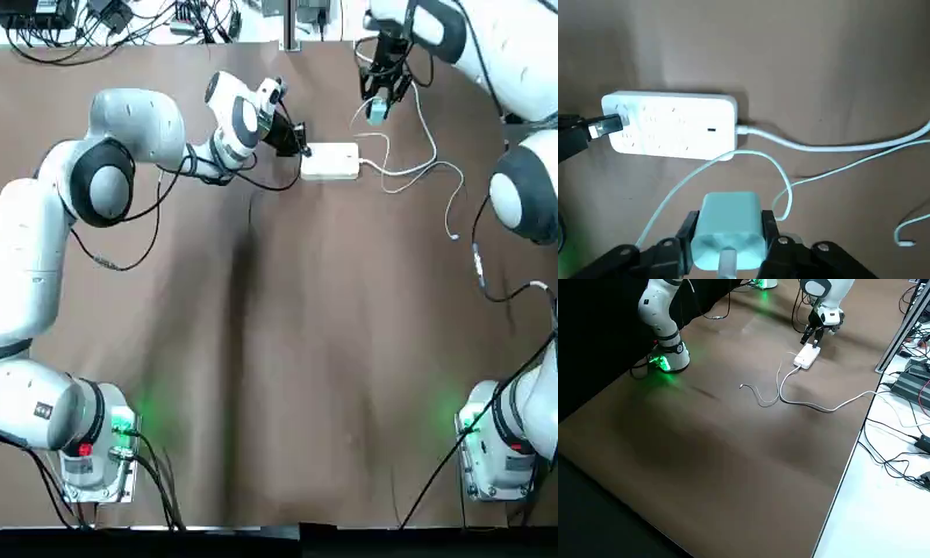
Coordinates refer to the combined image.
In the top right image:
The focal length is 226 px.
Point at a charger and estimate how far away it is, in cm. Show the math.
Pixel: (729, 221)
Edges: (694, 232), (762, 229)
Size in pixels = sqrt((762 - 694)^2 + (232 - 229)^2) = 68 px
Real size: about 3.8 cm
Depth = focal length * real size / size in pixels = 226 * 3.8 / 68 = 12.6 cm
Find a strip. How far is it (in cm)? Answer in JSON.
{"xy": [671, 124], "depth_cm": 30.2}
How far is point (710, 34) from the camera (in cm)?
28.0
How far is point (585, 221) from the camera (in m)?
0.436
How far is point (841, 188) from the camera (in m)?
0.349
